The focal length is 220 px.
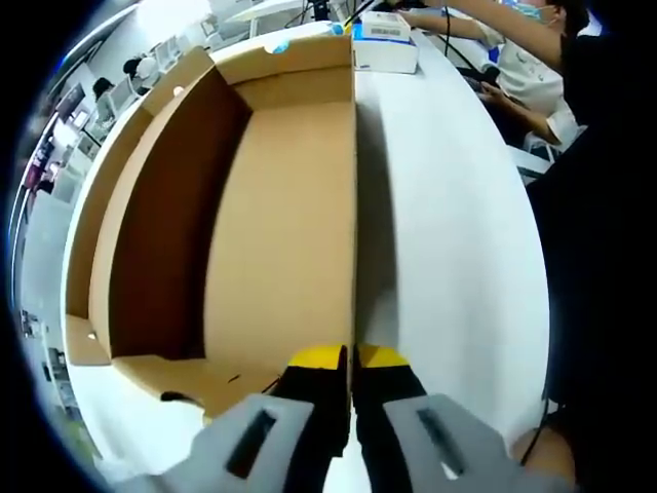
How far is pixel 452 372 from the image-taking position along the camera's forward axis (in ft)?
0.452

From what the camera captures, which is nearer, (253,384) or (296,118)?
(253,384)

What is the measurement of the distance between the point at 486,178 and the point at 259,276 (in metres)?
0.239

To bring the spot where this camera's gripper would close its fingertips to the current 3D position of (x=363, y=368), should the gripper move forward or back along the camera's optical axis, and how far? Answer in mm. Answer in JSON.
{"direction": "back", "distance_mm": 46}

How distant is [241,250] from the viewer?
0.170 metres

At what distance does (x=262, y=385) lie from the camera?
11.1cm

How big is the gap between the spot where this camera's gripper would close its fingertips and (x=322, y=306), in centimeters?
3.4

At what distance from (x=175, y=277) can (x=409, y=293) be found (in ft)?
0.631

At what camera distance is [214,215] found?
18.2 cm

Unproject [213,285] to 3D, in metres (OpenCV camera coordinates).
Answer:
(-0.117, 0.033, 0.166)

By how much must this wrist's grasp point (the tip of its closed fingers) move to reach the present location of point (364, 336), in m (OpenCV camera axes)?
(0.019, 0.015, 0.028)

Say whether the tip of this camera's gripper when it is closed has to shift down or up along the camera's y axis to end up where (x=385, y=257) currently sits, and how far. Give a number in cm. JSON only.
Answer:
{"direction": "up", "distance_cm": 4.4}

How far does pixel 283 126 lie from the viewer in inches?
8.15

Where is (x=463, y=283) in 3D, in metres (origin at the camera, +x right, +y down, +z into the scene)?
(0.099, 0.029, 0.157)

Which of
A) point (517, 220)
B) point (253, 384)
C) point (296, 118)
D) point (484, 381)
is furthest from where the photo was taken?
point (296, 118)

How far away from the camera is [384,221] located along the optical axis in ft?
0.576

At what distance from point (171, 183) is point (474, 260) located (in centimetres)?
26.7

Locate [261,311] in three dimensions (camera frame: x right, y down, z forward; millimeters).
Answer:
(-65, 50, 158)

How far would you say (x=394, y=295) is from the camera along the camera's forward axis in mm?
159

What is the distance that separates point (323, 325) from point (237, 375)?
77 mm

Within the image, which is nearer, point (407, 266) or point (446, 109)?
point (407, 266)

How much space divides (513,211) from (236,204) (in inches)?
10.96

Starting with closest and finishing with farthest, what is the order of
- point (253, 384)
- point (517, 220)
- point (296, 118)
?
point (253, 384) → point (517, 220) → point (296, 118)

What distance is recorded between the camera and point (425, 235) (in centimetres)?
17.0

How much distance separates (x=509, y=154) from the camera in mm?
193

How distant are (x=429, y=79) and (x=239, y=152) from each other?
0.292 m

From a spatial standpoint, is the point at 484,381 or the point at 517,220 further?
the point at 517,220
